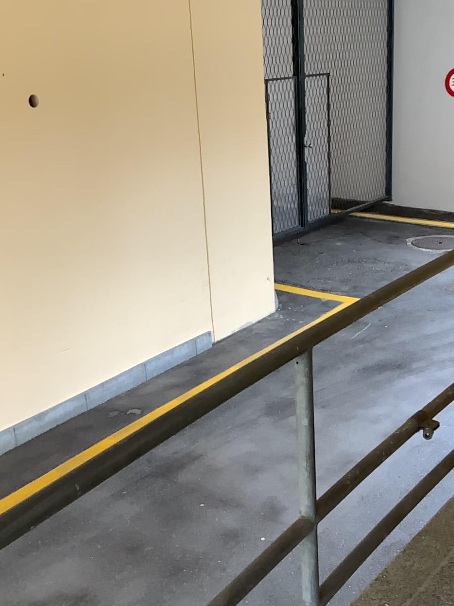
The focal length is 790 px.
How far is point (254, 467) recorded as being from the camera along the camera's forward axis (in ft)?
15.8

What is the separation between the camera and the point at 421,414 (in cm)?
236

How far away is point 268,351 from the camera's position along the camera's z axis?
1.65 metres

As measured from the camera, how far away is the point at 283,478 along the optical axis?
4.67 metres

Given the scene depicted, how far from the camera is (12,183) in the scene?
499 cm

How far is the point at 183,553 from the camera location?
4.03 meters

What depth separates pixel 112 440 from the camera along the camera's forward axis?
128cm

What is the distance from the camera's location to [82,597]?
3.77 metres

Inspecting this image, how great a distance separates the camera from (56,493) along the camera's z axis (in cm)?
120
